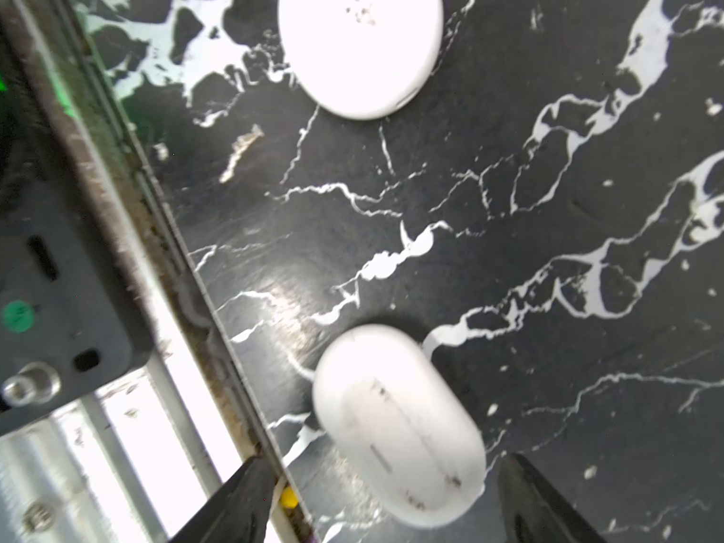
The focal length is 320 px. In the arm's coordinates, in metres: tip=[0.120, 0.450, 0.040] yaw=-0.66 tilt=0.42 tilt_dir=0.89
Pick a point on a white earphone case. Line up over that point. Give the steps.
White earphone case: pixel (398, 423)
Where the gripper would land: (388, 464)
Offset right in the image ≈ 0.002 m
Offset up in the image ≈ 0.012 m
Image right, in the arm's axes = (cos(yaw), sin(yaw)) = (cos(-0.66), sin(-0.66)) = (0.790, -0.613)
Image up, in the arm's axes = (-sin(yaw), cos(yaw)) = (0.613, 0.790)
Move = offset right × image right + offset up × image up = 0.002 × (0.790, -0.613) + 0.012 × (0.613, 0.790) = (0.009, 0.008) m
New position = tip + move = (0.120, 0.450) + (0.009, 0.008) = (0.129, 0.458) m
Distance to move = √(0.009² + 0.008²) = 0.012 m
Lined up already (within 0.02 m)? 0.012 < 0.02, so yes
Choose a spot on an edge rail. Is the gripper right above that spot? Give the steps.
Edge rail: pixel (180, 297)
Where the gripper would land: (388, 464)
Offset right in the image ≈ -0.078 m
Offset up in the image ≈ 0.046 m
Image right, in the arm's axes = (cos(yaw), sin(yaw)) = (cos(-0.66), sin(-0.66)) = (0.790, -0.613)
Image up, in the arm's axes = (-sin(yaw), cos(yaw)) = (0.613, 0.790)
Move = offset right × image right + offset up × image up = -0.078 × (0.790, -0.613) + 0.046 × (0.613, 0.790) = (-0.033, 0.084) m
New position = tip + move = (0.120, 0.450) + (-0.033, 0.084) = (0.087, 0.534) m
Distance to move = √((-0.033)² + 0.084²) = 0.090 m
Lined up (within 0.02 m)? 0.090 ≥ 0.02, so no
